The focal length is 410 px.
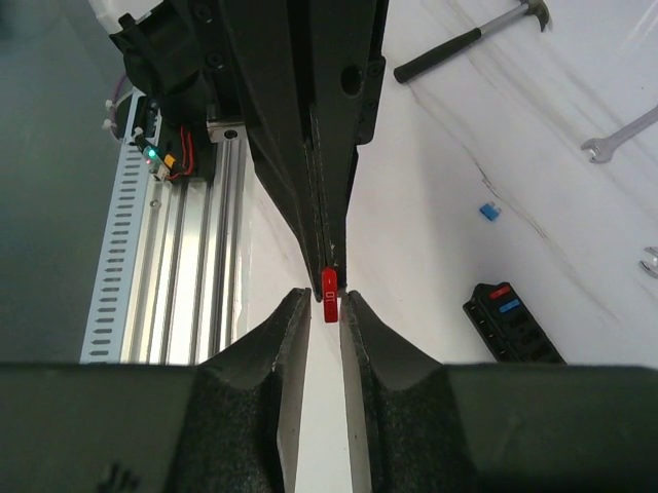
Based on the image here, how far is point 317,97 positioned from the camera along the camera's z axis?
0.447 ft

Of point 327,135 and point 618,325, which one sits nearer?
point 327,135

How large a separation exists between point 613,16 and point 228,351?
27.85 inches

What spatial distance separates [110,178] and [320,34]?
439 mm

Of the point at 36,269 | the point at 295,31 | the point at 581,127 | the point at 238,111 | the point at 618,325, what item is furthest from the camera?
the point at 581,127

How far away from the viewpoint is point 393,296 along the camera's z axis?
41.0 centimetres

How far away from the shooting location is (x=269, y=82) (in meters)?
0.132

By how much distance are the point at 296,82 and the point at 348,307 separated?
0.254 ft

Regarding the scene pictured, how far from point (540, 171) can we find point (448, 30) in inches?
9.71

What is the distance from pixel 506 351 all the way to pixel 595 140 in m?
0.288

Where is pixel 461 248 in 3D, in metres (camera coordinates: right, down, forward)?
(0.137, -0.001, 0.427)

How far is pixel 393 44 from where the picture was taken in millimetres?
549

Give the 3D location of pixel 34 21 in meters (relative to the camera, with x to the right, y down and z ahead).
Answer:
(-0.443, -0.340, 0.596)

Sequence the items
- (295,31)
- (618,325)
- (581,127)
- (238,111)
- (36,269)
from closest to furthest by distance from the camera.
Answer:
(295,31), (238,111), (618,325), (36,269), (581,127)

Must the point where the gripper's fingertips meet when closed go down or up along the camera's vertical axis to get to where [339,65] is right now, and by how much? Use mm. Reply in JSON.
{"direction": "up", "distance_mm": 79}

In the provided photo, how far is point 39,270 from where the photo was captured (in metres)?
0.437

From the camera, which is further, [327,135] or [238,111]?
[238,111]

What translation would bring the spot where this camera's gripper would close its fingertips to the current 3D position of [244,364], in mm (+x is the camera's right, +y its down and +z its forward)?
(-11, 4, -71)

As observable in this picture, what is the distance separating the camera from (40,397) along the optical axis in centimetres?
3.2

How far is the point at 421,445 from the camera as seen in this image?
4.8cm

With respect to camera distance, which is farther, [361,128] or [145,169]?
[145,169]

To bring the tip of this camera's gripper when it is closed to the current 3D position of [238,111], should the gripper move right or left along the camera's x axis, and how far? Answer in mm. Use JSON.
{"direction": "left", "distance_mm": 36}

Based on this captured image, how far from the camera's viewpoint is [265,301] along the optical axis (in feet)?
1.356

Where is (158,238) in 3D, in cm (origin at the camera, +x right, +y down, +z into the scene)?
(-19.1, -1.2, 44.4)

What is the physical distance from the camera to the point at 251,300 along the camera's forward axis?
1.361 ft

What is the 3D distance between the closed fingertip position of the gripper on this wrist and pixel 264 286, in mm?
279

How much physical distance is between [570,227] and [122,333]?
1.578 ft
